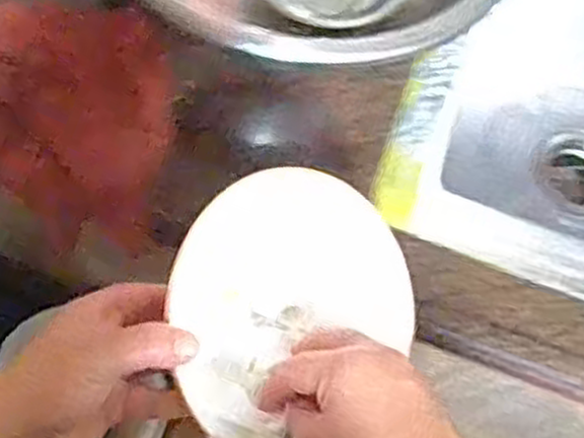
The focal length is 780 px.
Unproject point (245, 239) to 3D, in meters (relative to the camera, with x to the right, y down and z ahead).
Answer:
(-0.029, 0.012, 0.479)

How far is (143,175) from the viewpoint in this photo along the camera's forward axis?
750mm

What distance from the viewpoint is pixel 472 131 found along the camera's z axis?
3.242 ft

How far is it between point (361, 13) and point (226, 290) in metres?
0.383

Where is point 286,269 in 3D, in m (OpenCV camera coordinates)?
(-0.005, 0.031, 0.511)

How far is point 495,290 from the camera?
0.679 metres

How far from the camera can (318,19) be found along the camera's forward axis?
2.492 ft

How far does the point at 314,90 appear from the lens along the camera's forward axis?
28.82 inches

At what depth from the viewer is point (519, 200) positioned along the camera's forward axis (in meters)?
1.004

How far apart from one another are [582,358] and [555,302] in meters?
0.047

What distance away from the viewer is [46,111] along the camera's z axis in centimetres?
72.2

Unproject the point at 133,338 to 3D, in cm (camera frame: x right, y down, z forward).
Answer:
(-8.6, 6.4, 42.1)

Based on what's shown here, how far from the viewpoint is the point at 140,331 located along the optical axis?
1.387 ft

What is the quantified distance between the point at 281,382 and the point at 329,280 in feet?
0.269

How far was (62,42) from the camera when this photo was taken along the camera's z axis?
2.344 feet

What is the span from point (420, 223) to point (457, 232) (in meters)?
0.036
